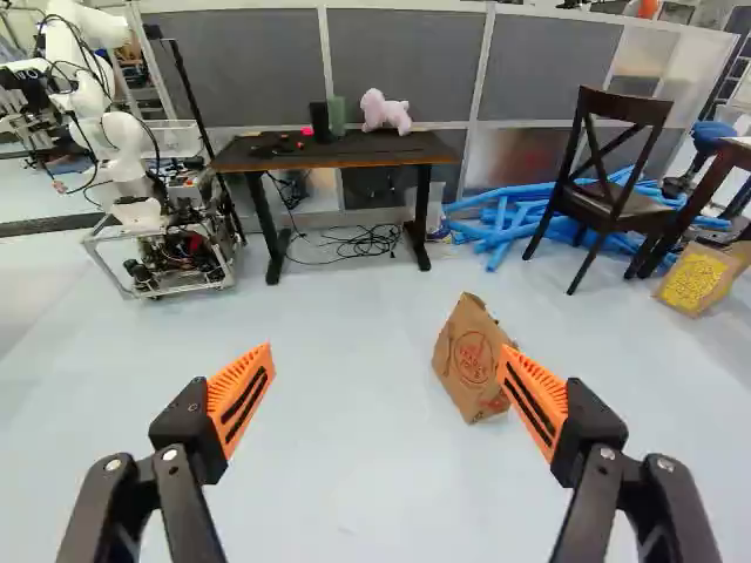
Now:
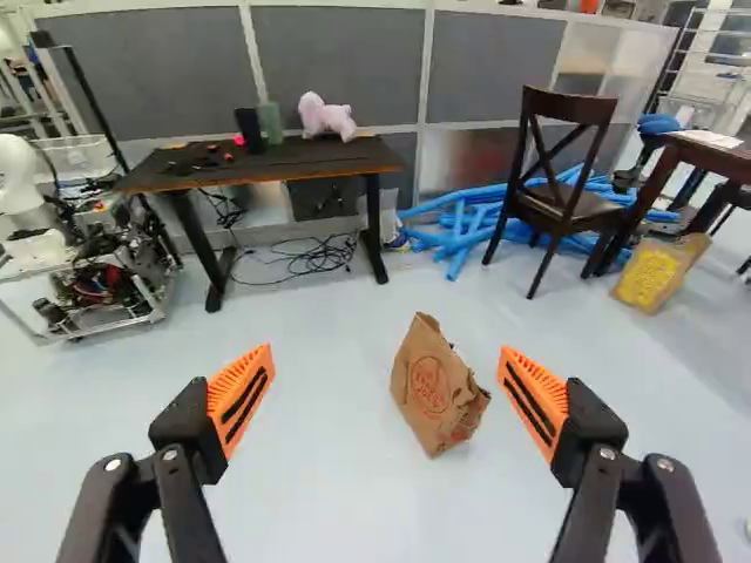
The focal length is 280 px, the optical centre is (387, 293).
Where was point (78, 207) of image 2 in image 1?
[167, 182]
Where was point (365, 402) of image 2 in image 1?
[409, 371]
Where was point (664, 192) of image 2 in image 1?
[715, 201]
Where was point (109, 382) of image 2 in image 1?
[187, 335]
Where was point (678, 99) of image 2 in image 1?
[737, 107]
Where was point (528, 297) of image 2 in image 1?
[568, 293]
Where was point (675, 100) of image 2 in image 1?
[733, 108]
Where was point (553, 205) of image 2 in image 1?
[601, 202]
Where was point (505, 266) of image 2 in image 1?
[545, 262]
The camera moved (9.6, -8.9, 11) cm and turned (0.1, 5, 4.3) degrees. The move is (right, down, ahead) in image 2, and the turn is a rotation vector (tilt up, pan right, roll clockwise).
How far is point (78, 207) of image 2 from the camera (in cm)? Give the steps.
In image 1: (167, 182)
Lens distortion: too large to triangulate
Depth ≈ 108.2 cm
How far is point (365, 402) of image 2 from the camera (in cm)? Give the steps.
In image 1: (409, 371)
Lens distortion: small
Corrected for the turn = (409, 371) rotated by (-0.1, -5, -4.3) degrees = (390, 370)
Parallax in y = 370 - 402 = -32 px
Pixels from centre = 370 - 293 = 77 px
Depth = (focal length · move down - pixels from centre · move ahead) / parallax = (280 · (-8.9) - 77 · 11) / (-32) = (-2492 - 847) / (-32) = -3339 / (-32) = 104.3 cm
